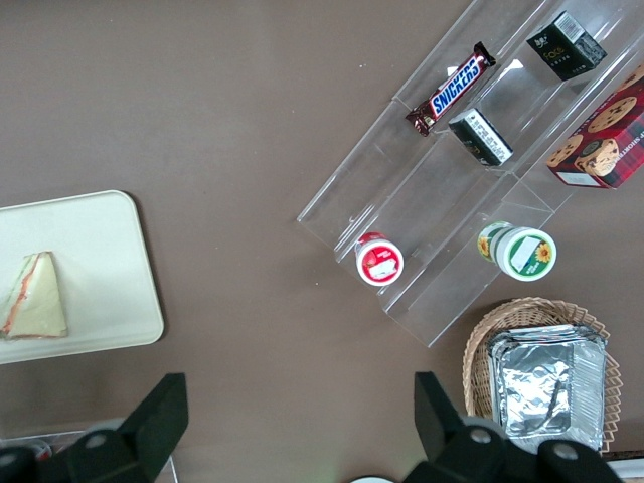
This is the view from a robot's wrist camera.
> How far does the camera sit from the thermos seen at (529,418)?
not in this picture
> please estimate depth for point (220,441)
67.6 cm
